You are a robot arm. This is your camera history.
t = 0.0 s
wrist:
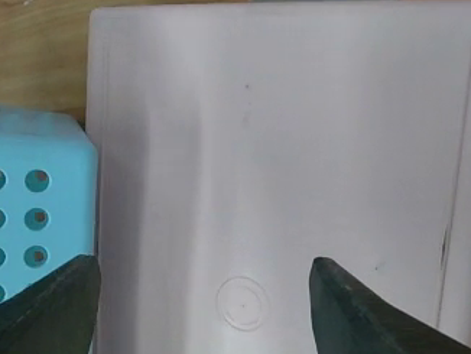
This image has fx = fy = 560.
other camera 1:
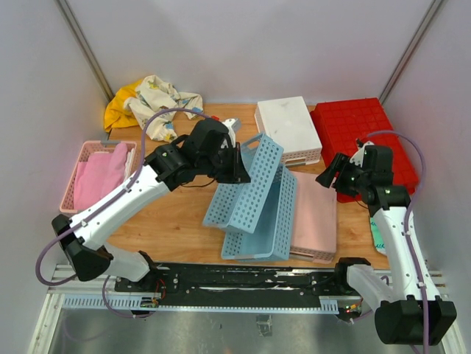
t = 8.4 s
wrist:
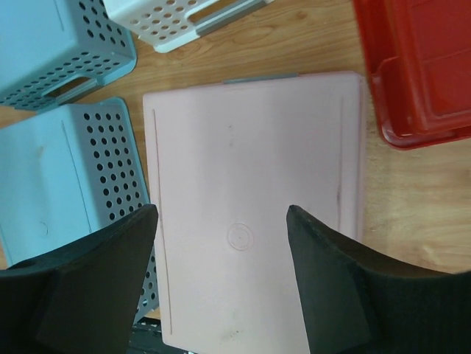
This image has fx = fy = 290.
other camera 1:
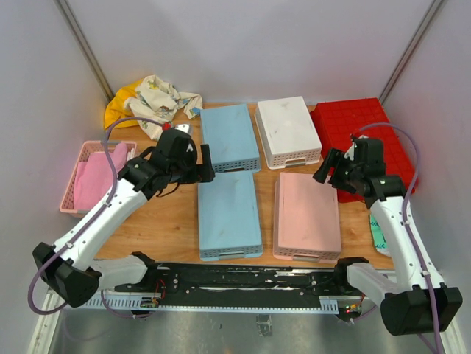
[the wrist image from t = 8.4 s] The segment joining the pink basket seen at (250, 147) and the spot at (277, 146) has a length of 0.023 m.
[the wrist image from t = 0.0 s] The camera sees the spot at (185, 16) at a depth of 0.254 m.
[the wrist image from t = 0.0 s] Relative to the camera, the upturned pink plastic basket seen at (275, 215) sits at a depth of 0.242 m.
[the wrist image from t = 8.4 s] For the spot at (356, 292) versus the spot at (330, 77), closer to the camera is the spot at (356, 292).
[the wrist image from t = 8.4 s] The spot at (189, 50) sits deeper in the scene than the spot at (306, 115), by 0.114 m.
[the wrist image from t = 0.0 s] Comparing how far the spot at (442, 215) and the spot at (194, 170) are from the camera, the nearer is the spot at (442, 215).
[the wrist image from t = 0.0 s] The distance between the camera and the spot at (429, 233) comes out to 0.215 m.
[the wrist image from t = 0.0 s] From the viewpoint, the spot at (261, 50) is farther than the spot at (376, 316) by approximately 0.140 m.
